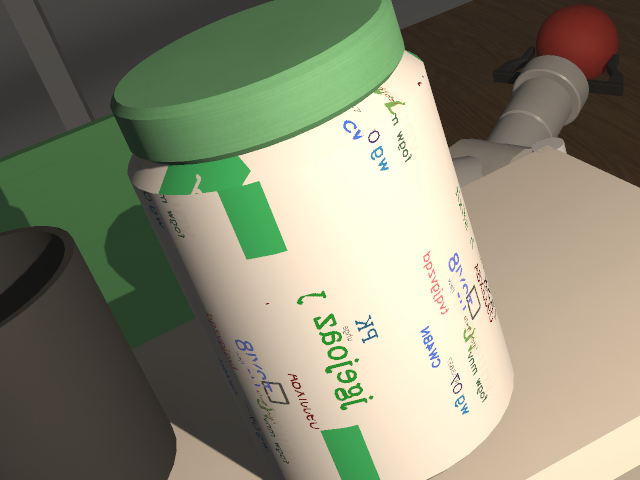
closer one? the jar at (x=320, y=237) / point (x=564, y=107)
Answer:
the jar at (x=320, y=237)
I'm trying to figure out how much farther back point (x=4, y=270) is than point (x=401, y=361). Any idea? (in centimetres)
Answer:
7.9 cm
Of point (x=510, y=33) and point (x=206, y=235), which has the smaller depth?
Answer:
point (x=206, y=235)
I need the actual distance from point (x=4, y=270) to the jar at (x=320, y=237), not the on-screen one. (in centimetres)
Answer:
14.5 cm
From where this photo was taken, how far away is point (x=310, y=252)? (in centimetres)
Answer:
21.7 cm
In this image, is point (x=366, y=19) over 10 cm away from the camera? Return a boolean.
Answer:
true
